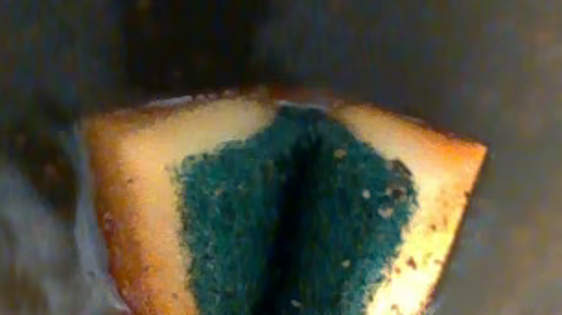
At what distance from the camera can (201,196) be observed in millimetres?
73

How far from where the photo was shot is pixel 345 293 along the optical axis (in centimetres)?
7.7

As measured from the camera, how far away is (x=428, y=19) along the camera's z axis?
8.8 cm

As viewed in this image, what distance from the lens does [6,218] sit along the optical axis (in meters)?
0.088

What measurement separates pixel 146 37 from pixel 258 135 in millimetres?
23

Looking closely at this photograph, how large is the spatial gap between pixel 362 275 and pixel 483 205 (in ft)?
0.107

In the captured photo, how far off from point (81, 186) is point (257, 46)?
1.30 inches

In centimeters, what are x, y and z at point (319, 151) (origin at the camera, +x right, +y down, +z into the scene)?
(0.5, -0.1, 7.5)

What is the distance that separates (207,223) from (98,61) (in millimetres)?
29

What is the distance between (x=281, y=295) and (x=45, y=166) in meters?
0.039

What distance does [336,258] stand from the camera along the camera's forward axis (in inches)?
3.00

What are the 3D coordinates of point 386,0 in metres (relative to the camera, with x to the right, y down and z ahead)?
(0.015, -0.022, 0.087)

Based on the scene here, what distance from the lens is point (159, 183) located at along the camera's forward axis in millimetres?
73

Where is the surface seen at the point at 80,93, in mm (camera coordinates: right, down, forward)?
(-29, -9, 84)

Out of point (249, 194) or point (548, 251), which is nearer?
point (249, 194)

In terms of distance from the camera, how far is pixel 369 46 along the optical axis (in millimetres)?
88

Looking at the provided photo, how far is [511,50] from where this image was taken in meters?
0.092

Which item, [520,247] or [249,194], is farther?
[520,247]

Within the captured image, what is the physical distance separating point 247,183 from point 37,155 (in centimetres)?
3.4

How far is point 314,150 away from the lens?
0.247 feet

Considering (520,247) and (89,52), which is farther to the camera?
(520,247)
